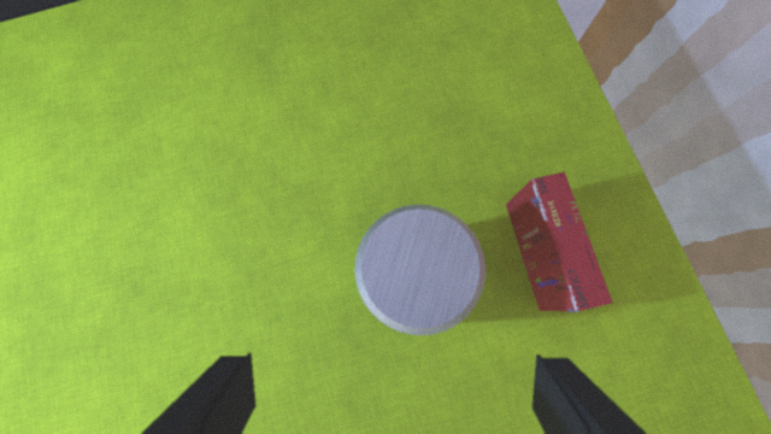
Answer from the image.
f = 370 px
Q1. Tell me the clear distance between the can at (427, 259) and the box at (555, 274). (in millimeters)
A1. 58 mm

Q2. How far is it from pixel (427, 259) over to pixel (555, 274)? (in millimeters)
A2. 108 mm

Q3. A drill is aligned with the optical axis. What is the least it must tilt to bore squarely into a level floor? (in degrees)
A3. 14 degrees

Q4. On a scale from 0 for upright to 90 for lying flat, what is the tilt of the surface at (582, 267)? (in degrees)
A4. 90 degrees

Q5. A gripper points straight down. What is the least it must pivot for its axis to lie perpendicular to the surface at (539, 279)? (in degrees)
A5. 90 degrees

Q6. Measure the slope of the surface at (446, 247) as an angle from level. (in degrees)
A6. 0 degrees

